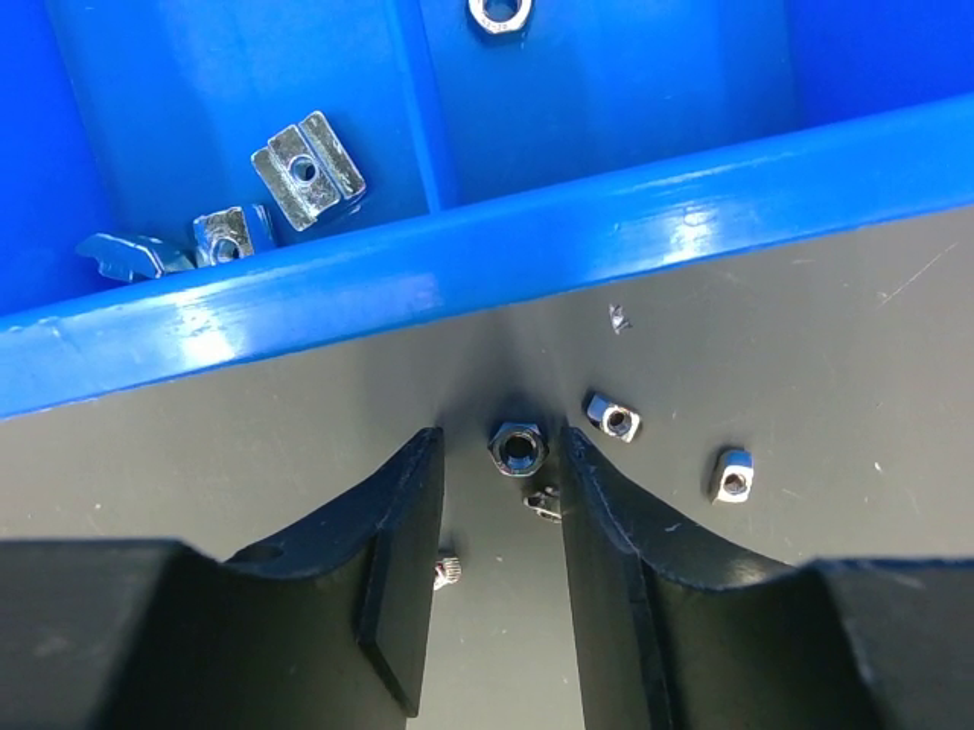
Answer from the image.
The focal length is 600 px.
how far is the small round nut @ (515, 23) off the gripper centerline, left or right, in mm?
3 mm to the right, more or less.

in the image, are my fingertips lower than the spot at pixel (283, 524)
No.

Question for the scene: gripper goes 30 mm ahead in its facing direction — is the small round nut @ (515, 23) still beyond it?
yes

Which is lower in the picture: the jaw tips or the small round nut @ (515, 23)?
In the picture, the jaw tips appear lower than the small round nut @ (515, 23).

